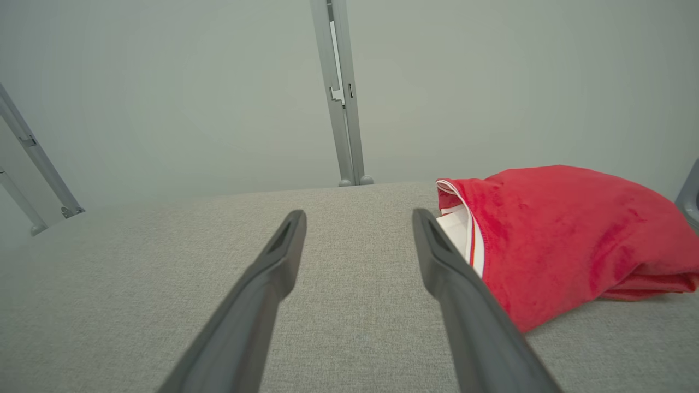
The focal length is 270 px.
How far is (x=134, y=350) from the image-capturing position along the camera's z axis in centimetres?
22.3

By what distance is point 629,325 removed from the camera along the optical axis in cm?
19.4

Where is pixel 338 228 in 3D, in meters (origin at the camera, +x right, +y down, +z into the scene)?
(-0.013, 0.043, 0.337)

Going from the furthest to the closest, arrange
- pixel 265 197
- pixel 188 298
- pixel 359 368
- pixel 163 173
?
pixel 163 173 → pixel 265 197 → pixel 188 298 → pixel 359 368

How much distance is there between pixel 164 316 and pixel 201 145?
465 mm

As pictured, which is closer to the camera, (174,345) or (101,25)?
(174,345)

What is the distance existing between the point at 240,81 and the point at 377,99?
0.282 m

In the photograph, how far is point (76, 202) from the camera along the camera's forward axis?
0.739 metres

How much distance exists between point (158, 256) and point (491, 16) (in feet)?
2.105

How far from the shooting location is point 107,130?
0.619 metres

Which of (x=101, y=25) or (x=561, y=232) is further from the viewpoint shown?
(x=101, y=25)

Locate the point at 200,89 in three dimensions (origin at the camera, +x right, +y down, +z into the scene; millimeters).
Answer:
(-311, -220, 554)

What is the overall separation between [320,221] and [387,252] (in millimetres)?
107

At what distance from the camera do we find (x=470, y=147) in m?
0.584

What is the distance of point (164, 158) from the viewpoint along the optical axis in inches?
25.43

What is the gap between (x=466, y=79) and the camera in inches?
20.30

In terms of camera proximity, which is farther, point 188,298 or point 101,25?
point 101,25

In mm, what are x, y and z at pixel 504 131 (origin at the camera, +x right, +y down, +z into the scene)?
(328, -134, 562)

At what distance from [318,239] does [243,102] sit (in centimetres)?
39.1

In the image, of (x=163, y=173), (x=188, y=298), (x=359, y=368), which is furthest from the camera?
(x=163, y=173)

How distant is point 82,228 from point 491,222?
609 mm

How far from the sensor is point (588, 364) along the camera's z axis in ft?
0.578

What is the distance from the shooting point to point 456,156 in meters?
0.598
